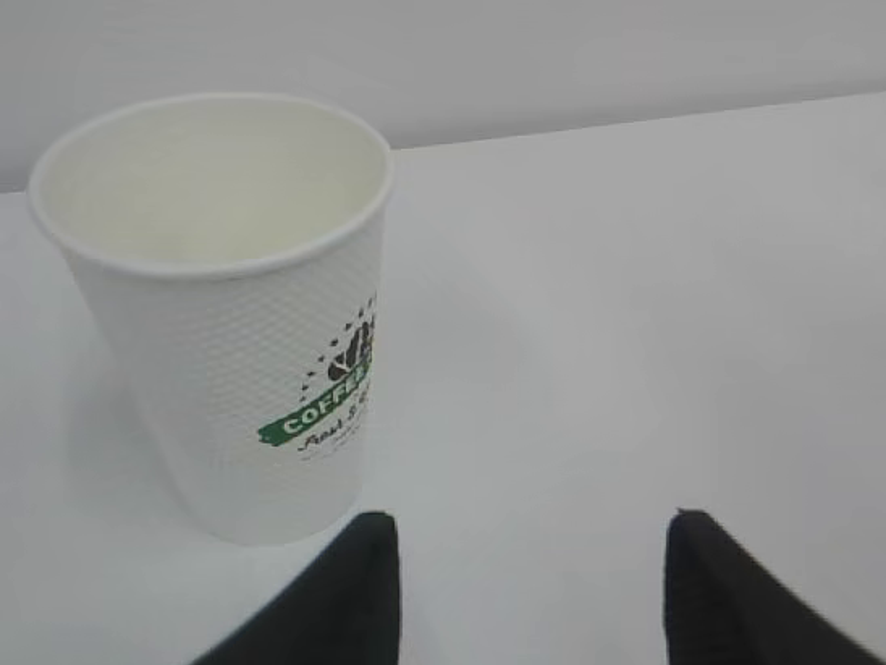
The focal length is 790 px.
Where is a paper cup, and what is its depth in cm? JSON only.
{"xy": [214, 219], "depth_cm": 24.1}
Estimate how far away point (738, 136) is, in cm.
50.2
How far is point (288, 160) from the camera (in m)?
0.234
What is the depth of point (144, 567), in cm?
23.8
